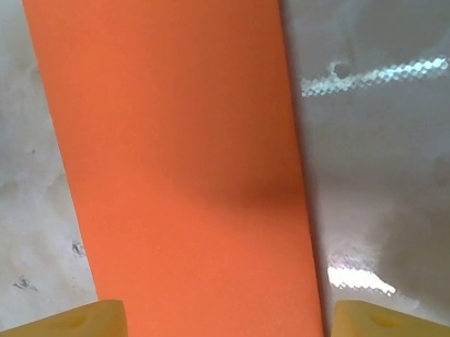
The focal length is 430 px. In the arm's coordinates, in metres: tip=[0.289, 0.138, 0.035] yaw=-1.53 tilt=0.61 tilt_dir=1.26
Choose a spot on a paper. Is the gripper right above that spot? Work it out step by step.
Paper: at (184, 186)
Spot straight below the gripper: (282, 271)
Gap right in the image ≈ -0.031 m
Gap up in the image ≈ 0.018 m
Image right, in the arm's axes = (cos(yaw), sin(yaw)) = (cos(-1.53), sin(-1.53)) = (0.041, -0.999)
Image up, in the arm's axes = (-sin(yaw), cos(yaw)) = (0.999, 0.041)
Move = gap right × image right + gap up × image up = -0.031 × (0.041, -0.999) + 0.018 × (0.999, 0.041) = (0.017, 0.032) m
New position = tip + move = (0.289, 0.138) + (0.017, 0.032) = (0.306, 0.170) m
Length of the move = √(0.017² + 0.032²) = 0.036 m
Lined up (within 0.02 m)? 0.036 ≥ 0.02, so no
